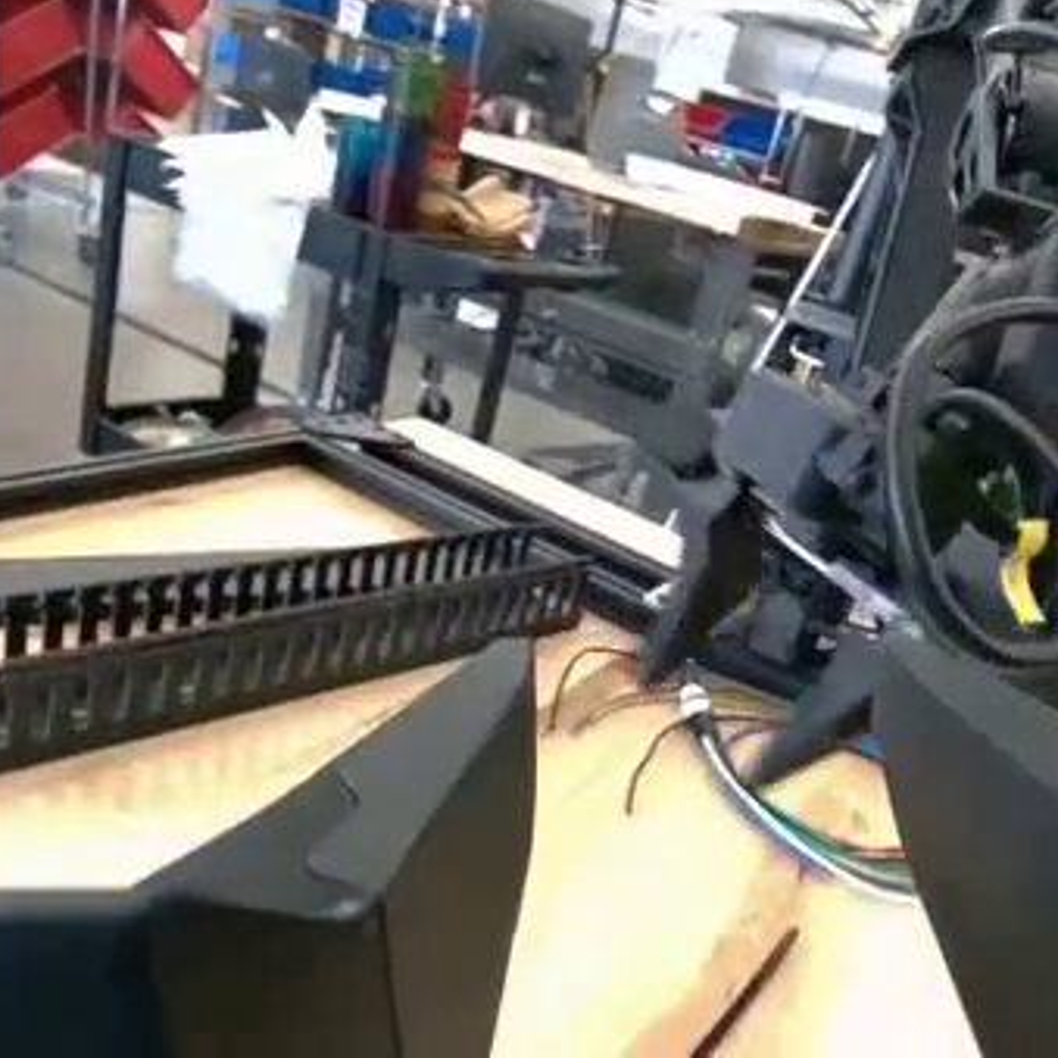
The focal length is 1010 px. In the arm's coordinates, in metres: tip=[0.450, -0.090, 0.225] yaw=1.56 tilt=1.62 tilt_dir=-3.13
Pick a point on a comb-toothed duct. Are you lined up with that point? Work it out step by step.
Comb-toothed duct: pixel (113, 669)
Spot straight below the gripper: below the picture
Error right in the picture ≈ -0.153 m
Error up in the picture ≈ 0.252 m
Picture right, in the arm's axes = (cos(yaw), sin(yaw)) = (cos(1.56), sin(1.56)) = (0.011, 1.000)
Picture up, in the arm's axes = (-sin(yaw), cos(yaw)) = (-1.000, 0.011)
Move = error right × picture right + error up × picture up = -0.153 × (0.011, 1.000) + 0.252 × (-1.000, 0.011) = (-0.254, -0.150) m
New position = tip + move = (0.450, -0.090) + (-0.254, -0.150) = (0.196, -0.240) m
Length of the move = √((-0.254)² + (-0.150)²) = 0.295 m
Lined up (within 0.02 m)? 0.295 ≥ 0.02, so no
